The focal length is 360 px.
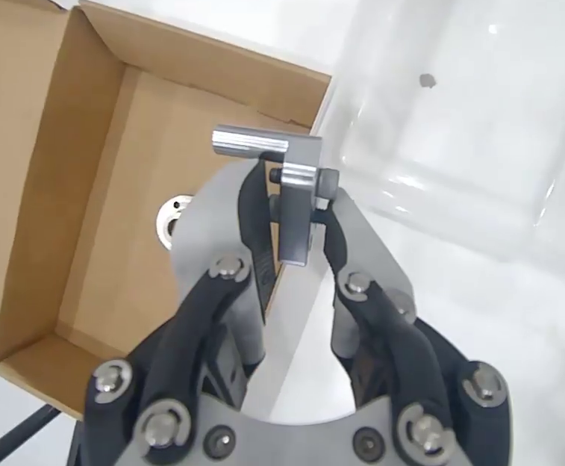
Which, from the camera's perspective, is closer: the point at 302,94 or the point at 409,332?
the point at 409,332

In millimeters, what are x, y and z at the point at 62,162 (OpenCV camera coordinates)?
(-191, -60, 298)

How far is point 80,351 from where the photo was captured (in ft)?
1.154

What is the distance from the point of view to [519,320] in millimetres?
297

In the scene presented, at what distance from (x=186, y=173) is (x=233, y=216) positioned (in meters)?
0.228

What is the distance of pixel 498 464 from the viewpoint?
0.066 m

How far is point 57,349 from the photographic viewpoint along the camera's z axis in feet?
1.127

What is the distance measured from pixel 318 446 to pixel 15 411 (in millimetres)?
1411

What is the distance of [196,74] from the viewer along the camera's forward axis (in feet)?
0.896

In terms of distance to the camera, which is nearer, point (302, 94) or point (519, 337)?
point (302, 94)

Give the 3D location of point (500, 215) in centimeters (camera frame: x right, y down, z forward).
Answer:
(17.4, -1.4, 28.3)

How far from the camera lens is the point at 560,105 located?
0.259 metres

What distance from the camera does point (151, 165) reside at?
32.1 cm

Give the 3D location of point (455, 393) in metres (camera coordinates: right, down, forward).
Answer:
(0.035, 0.033, 0.075)

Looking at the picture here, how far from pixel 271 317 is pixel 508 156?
0.780ft

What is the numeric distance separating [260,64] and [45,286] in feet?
0.953

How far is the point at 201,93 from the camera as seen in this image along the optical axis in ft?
0.990

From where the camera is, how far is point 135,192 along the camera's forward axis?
32.8 centimetres

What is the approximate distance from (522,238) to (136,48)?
1.133 feet

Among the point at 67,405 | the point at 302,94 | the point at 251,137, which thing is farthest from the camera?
the point at 67,405

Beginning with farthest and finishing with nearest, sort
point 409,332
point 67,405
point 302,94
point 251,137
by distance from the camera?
point 67,405 → point 302,94 → point 251,137 → point 409,332

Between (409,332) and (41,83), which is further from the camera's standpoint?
(41,83)

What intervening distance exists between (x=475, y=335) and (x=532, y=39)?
0.787 feet
